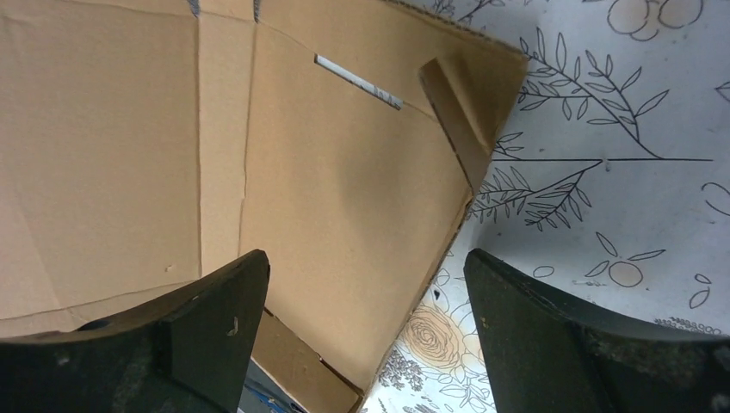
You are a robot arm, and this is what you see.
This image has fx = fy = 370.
Where is the plain brown cardboard paper box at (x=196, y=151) left-right relative to the gripper fingers, and how far?
1: 91 mm right
2: 91 mm left
-> 2
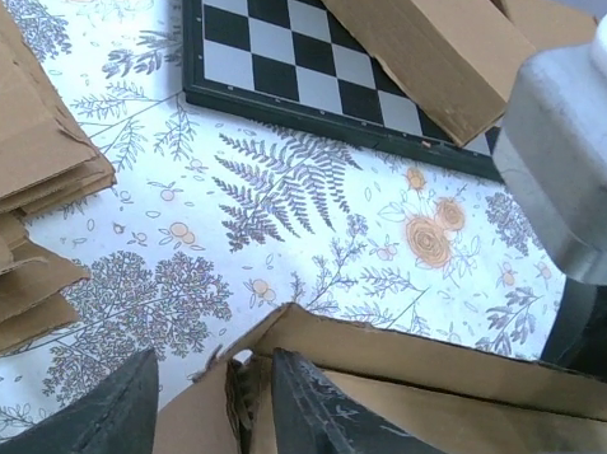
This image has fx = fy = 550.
Where is the plain brown cardboard paper box at (x=495, y=408) left-right relative to the gripper fingers, and how far?
1: 92 mm right
2: 92 mm left
-> 1
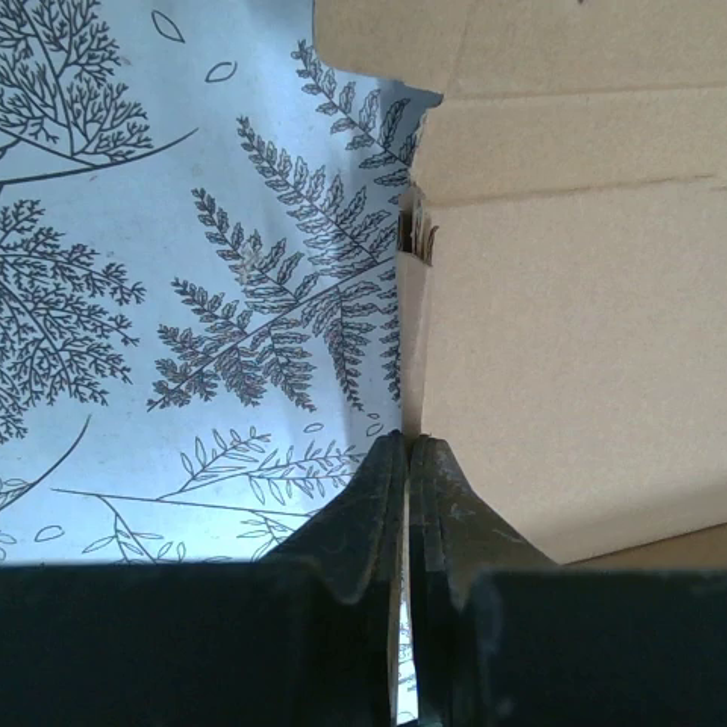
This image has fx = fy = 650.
Where is the plain brown cardboard paper box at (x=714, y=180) left-right relative to the gripper fingers, and how far?
1: 81 mm left
2: 81 mm right
-> 2
